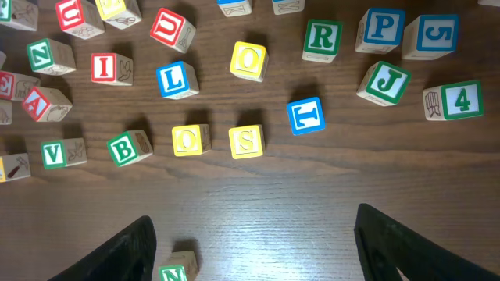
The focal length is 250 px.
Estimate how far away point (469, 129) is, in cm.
23.8
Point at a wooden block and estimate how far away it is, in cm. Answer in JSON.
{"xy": [51, 57], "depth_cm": 27.3}
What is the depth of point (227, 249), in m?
0.288
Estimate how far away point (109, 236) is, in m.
0.313
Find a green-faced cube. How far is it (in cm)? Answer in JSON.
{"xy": [454, 100], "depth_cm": 21.1}
